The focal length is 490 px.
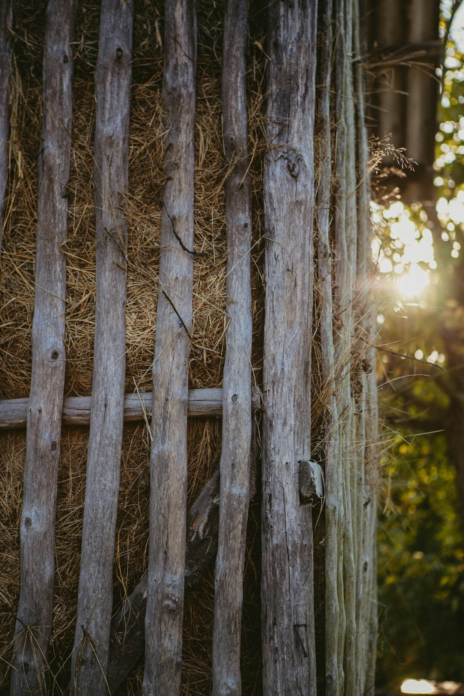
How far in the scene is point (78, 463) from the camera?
2670 millimetres

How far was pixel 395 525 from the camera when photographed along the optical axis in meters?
7.97

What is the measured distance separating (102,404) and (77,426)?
0.74 ft

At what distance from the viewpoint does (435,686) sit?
200 inches

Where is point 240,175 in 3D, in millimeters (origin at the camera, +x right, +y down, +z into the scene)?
(49, -960, 2760)

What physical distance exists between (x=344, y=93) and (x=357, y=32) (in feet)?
2.58

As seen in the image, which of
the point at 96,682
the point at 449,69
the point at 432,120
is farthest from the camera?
the point at 449,69

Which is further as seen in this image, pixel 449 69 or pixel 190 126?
pixel 449 69

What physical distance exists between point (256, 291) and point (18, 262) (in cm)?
137

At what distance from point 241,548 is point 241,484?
1.03 ft

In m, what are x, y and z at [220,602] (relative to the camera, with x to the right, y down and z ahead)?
(-0.06, 1.26, 2.44)

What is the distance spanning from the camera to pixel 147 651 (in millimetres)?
2420

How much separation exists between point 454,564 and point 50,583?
22.5 feet

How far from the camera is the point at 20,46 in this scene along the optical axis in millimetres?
2975

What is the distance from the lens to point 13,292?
9.22 ft

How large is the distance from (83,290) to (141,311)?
0.36 meters

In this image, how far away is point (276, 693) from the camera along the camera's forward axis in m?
2.38

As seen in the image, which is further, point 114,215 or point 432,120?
point 432,120

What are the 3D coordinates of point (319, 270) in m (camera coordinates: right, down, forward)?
(0.50, -0.44, 2.79)

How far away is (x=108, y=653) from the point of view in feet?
8.07

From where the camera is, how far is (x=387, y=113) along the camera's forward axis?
4.71m

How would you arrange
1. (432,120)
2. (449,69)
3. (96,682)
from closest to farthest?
(96,682) < (432,120) < (449,69)

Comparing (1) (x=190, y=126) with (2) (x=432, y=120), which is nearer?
(1) (x=190, y=126)
